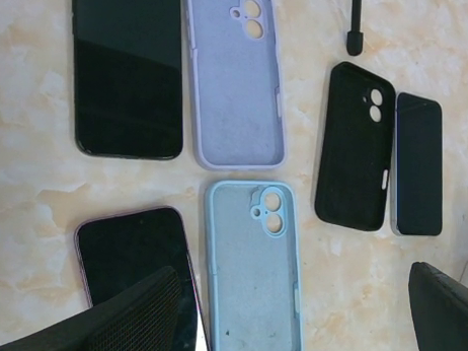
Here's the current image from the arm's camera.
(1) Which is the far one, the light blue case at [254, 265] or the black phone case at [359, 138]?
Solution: the black phone case
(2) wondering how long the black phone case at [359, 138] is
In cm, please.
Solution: approx. 15.3 cm
